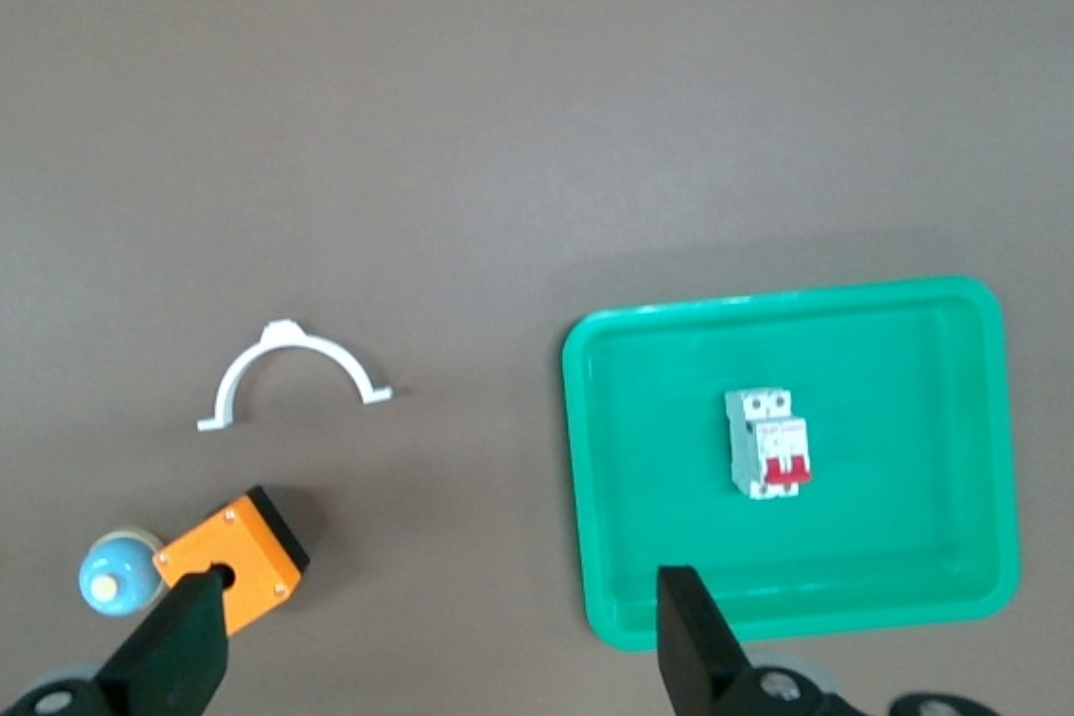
**need width of the green tray seen at (900, 534)
Answer in mm.**
327

**Find the distance between the green tray seen at (900, 534) and the camera. Answer in mm.**
580

